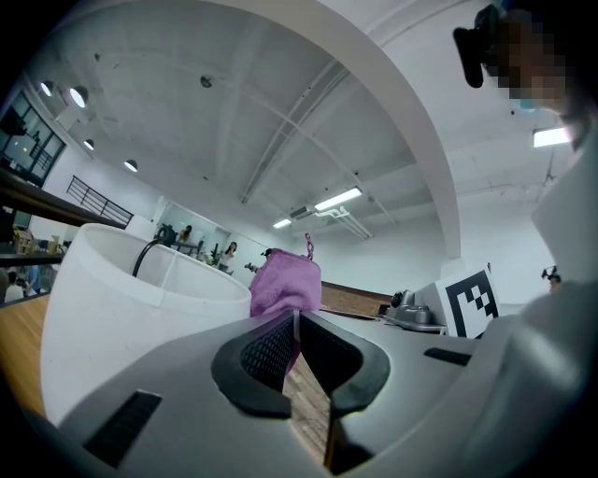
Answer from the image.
- Please report the distance between the lens and pixel column 342, row 197.
Options: 381 centimeters | 560 centimeters | 259 centimeters
- 259 centimeters
- I need to know: is pixel column 378, row 244 over 400 centimeters from the camera?
Options: Yes | No
- No
- please estimate depth for pixel column 349, row 252
Options: 390 centimeters | 249 centimeters
- 390 centimeters
